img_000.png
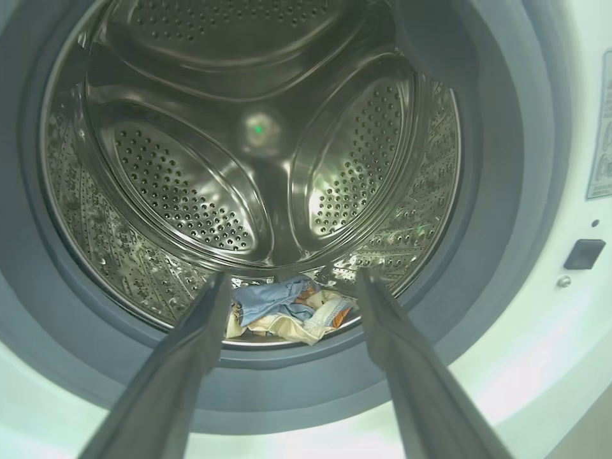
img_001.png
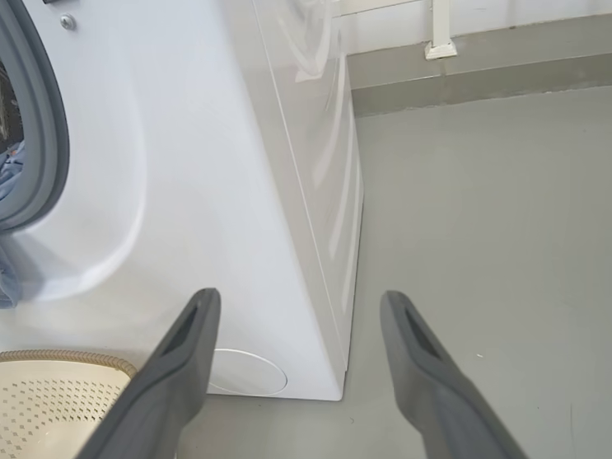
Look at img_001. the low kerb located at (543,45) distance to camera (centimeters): 85.8
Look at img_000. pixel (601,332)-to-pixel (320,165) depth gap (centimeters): 27.7
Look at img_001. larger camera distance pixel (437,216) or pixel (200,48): pixel (437,216)
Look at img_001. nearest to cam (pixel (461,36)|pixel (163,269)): pixel (163,269)
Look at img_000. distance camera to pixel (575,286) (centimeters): 21.5
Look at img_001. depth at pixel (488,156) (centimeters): 73.7
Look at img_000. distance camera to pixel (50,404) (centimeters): 19.6
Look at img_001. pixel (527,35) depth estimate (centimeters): 90.8
